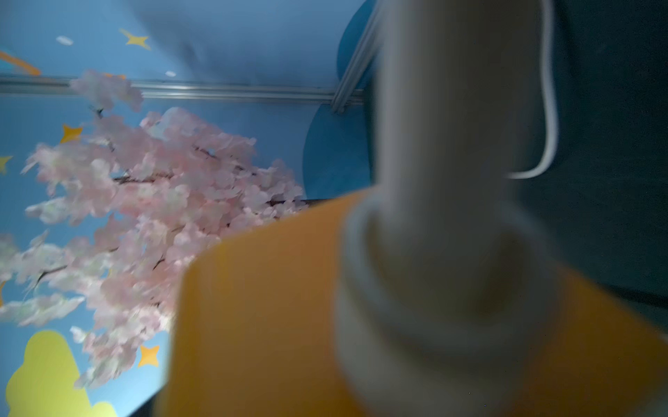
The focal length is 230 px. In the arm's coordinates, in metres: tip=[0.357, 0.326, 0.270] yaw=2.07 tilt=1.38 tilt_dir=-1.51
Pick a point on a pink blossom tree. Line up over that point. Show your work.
Pink blossom tree: at (170, 174)
Going straight down, the gripper lands: right of the image
Offset right in the image: about -0.346 m
Offset up in the image: about 0.071 m
Image right, in the arm's axes = (cos(yaw), sin(yaw)) = (cos(2.07), sin(2.07)) = (-0.479, 0.878)
Image up, in the arm's axes = (-sin(yaw), cos(yaw)) = (-0.878, -0.479)
Move = offset right * image right + offset up * image up = -0.346 * (-0.479, 0.878) + 0.071 * (-0.878, -0.479) = (0.103, -0.338) m
New position = tip + move = (0.357, 0.326) + (0.103, -0.338) = (0.460, -0.012) m
Length of the move = sqrt(0.103^2 + (-0.338)^2) = 0.353 m
Lined up already (within 0.02 m)? 0.353 >= 0.02, so no
